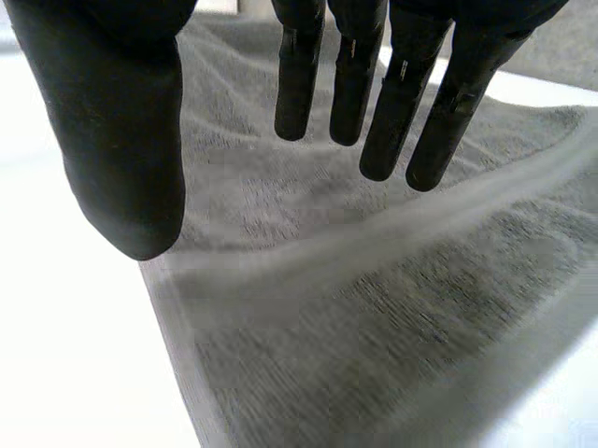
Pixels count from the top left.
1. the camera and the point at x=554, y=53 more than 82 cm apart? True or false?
False
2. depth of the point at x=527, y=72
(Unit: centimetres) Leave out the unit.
58.1
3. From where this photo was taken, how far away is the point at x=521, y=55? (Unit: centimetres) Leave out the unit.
57.9
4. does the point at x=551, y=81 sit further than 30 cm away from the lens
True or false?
True
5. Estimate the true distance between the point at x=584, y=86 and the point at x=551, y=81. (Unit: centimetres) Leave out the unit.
4.3
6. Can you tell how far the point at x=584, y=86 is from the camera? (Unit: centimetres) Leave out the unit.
54.2
